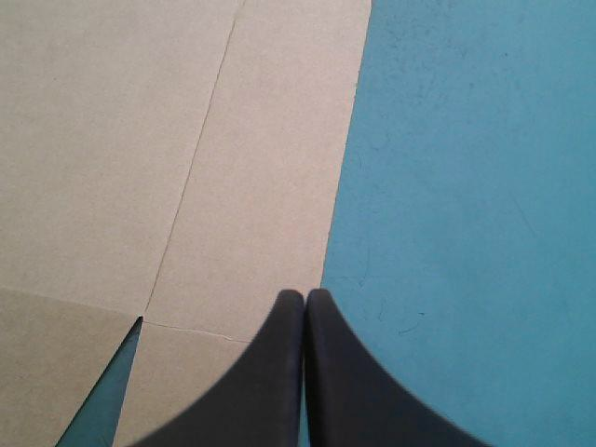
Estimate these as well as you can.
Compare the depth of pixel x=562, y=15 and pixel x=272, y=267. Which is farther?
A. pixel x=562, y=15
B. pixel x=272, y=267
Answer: A
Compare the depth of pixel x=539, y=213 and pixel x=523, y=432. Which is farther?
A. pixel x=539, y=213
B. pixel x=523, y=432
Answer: A
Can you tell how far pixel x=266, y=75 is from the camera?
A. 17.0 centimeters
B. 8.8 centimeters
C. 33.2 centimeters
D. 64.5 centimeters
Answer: C
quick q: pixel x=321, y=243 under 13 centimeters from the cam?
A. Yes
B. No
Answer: B
